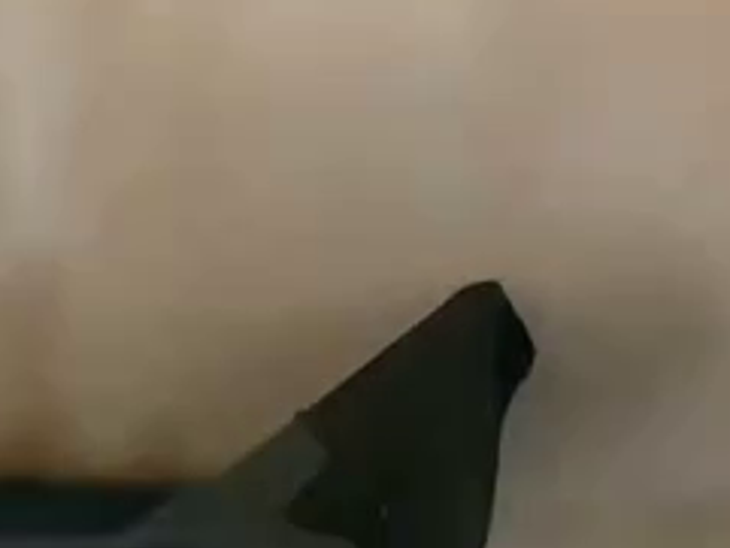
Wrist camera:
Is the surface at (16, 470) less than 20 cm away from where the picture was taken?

Yep

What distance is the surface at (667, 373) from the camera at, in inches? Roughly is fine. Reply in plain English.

The estimated depth of the surface at (667, 373) from the camera is 4 in.

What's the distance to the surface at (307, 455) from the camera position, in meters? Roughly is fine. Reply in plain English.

Relative to the camera, the surface at (307, 455) sits at a depth of 0.07 m.

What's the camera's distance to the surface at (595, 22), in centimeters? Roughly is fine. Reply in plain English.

From the lens, the surface at (595, 22) is about 11 cm away.

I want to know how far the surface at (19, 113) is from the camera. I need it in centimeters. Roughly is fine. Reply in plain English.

Along the camera's viewing axis, the surface at (19, 113) is 11 cm out.

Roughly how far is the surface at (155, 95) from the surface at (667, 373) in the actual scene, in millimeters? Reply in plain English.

Going straight from the surface at (155, 95) to the surface at (667, 373) covers 65 mm.

